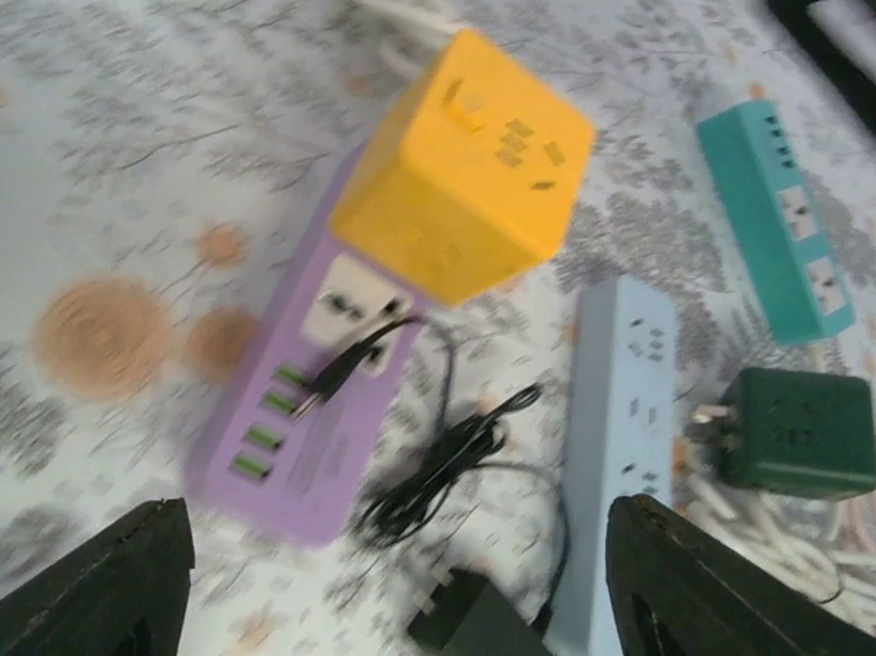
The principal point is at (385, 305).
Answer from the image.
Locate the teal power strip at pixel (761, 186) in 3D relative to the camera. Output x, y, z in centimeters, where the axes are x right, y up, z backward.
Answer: [23.7, 7.4, -39.4]
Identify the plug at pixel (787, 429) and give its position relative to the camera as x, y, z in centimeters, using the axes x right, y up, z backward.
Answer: [19.6, -6.1, -30.4]
